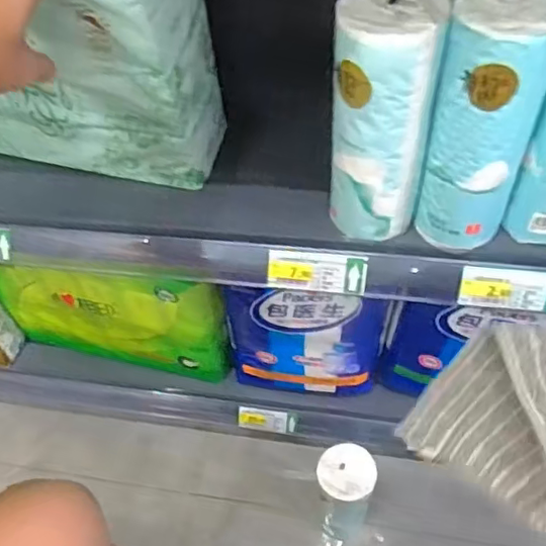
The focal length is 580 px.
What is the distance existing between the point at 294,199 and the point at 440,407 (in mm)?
321

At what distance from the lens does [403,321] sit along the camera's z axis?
2.658 ft

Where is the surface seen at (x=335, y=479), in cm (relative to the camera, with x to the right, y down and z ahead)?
(8.0, 26.6, 71.5)

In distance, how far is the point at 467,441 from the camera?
0.397 metres

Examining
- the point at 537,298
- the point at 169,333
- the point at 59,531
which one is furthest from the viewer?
the point at 169,333

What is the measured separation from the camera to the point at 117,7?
0.456 meters

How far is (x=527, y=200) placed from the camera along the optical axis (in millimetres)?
548

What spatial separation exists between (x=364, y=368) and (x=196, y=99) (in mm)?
427

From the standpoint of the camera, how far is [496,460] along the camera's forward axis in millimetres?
394

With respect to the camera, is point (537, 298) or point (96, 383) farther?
point (96, 383)

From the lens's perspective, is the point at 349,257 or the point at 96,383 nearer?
the point at 349,257

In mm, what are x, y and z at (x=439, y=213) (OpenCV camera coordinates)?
(147, -47, 543)

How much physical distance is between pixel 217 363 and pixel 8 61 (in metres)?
0.533

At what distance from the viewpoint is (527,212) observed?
1.820ft

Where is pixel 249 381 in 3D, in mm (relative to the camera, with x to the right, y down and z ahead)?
(-37, 170, 875)

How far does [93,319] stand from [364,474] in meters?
0.437

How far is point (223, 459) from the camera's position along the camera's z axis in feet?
3.031

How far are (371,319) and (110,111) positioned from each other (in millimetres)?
396

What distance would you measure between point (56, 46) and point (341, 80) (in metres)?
0.242

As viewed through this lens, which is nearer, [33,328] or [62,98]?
[62,98]

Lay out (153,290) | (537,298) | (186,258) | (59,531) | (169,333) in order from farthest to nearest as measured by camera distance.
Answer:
(169,333)
(153,290)
(186,258)
(537,298)
(59,531)

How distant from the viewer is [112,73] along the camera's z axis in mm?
522

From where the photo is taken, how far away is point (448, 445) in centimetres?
40.1
